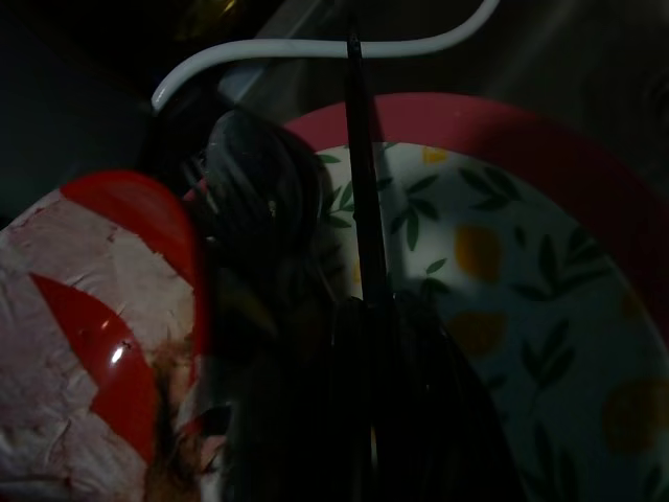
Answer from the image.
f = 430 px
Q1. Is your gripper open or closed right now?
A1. My gripper looks closed, with its dark tips together in a single narrow point.

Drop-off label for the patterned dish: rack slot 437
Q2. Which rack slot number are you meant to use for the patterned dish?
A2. I'm meant to use rack slot 437.

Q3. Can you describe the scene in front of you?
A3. I see a dimly lit group of used dishes. There is a plate with a lemon and leaf pattern and a pinkish-red rim, a red dish coated in pale residue, and a spoon between them. A white cable or tube runs across the top, and a dark, narrow gripper reaches in from below.

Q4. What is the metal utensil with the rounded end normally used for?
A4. It is normally used for scooping up, stirring or eating food.

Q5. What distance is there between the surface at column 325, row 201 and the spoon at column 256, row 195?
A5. 0.026 m.

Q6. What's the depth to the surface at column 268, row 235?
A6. 0.147 m.

